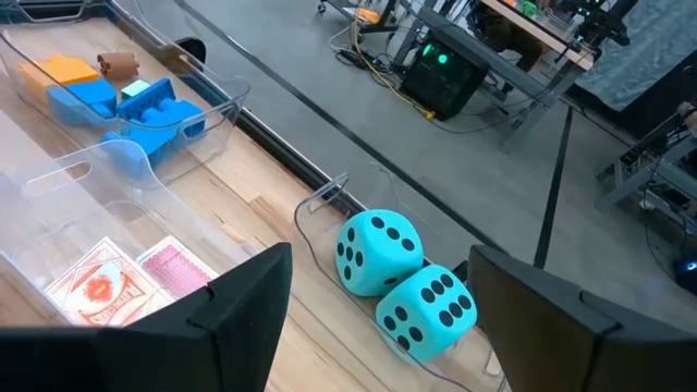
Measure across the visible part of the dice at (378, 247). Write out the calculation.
Actual size ≈ 10.7 cm
Opposite edges: (339, 277), (410, 224)
Size in the image = √((410 - 339)² + (277 - 224)²) = 89 px
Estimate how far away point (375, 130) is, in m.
2.386
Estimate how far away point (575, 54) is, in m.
2.394
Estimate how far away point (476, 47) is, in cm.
263.4
